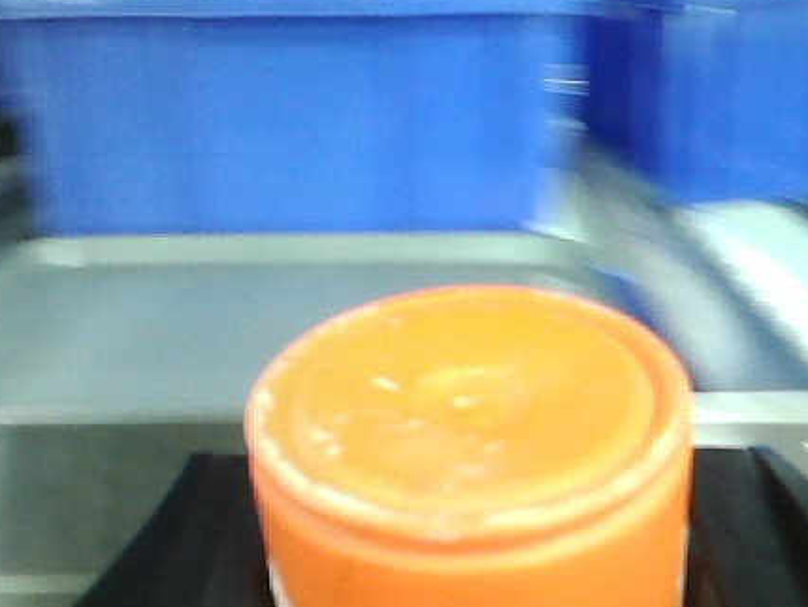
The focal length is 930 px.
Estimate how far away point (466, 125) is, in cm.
57.3
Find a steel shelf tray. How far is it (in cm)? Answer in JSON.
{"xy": [151, 327], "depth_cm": 50.5}
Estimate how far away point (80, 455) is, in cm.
34.6
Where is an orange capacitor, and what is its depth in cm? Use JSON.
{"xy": [469, 479], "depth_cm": 8.1}
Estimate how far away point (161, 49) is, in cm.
55.0
